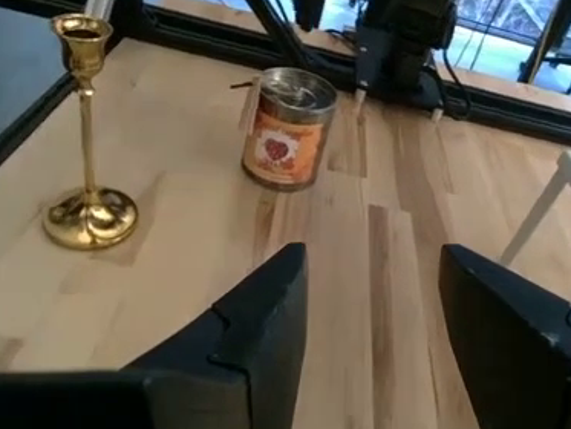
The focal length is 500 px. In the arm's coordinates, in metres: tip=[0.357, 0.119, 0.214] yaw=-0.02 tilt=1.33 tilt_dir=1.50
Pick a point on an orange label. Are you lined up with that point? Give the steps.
Orange label: pixel (283, 143)
Spot straight below the gripper: below the image
Gap right in the image ~ -0.025 m
Gap up in the image ~ 0.297 m
Image right, in the arm's axes = (cos(yaw), sin(yaw)) = (cos(-0.02), sin(-0.02)) = (1.000, -0.020)
Image up, in the arm's axes = (-sin(yaw), cos(yaw)) = (0.020, 1.000)
Move = gap right * image right + gap up * image up = -0.025 * (1.000, -0.020) + 0.297 * (0.020, 1.000) = (-0.019, 0.297) m
Target = tip + move = (0.357, 0.119) + (-0.019, 0.297) = (0.338, 0.416) m
Length of the move = sqrt((-0.019)**2 + 0.297**2) = 0.298 m
Lined up (within 0.02 m)? 0.298 >= 0.02, so no
